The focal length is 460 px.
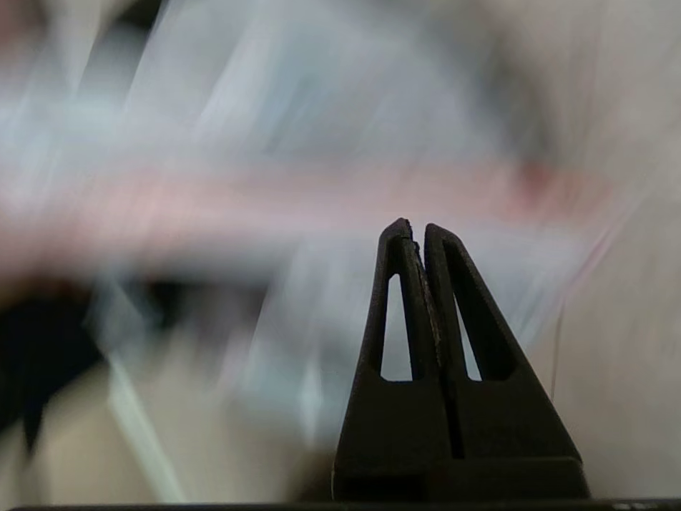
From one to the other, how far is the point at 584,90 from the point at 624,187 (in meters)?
0.09

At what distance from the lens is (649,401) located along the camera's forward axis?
1.482 ft

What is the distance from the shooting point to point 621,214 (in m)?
0.39

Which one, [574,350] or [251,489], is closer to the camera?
[574,350]

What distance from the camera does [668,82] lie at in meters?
0.33

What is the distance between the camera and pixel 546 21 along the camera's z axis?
35.2 cm

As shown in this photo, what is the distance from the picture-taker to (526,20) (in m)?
0.36

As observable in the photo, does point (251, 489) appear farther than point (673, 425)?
Yes

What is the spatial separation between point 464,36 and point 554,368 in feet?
1.15

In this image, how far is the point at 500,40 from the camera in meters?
0.38

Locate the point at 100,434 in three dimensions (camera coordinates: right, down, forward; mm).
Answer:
(-441, 332, 892)

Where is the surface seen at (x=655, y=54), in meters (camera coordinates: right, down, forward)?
(0.241, -0.155, 0.328)

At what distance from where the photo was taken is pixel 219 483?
2.667 ft

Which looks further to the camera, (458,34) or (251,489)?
(251,489)

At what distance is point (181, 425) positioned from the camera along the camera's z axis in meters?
0.81

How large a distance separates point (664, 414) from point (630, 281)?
0.16 m

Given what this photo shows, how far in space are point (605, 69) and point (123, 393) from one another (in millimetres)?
872

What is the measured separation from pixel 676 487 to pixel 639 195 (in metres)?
0.35

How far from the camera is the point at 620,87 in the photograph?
13.76 inches

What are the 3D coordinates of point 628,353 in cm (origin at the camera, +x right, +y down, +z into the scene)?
(29.3, 10.0, 43.9)
